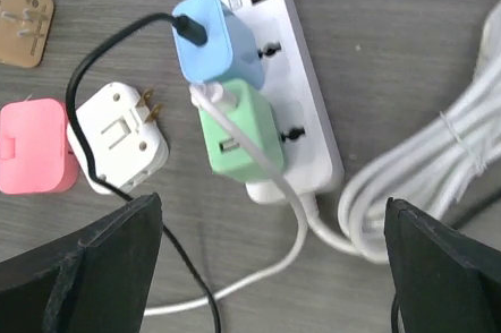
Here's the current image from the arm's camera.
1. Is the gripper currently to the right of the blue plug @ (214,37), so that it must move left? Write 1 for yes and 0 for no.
1
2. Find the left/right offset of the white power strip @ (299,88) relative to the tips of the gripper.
Right: 14 millimeters
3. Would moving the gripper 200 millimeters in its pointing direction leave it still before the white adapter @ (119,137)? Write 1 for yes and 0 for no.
0
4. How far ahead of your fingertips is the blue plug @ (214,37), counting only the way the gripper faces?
About 93 millimeters
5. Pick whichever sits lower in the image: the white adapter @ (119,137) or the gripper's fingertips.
The gripper's fingertips
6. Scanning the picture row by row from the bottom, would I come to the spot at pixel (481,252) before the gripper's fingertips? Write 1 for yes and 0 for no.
1
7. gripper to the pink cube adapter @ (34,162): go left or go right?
Left
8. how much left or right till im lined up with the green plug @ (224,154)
Left: 21 millimeters
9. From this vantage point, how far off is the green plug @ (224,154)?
About 194 millimeters
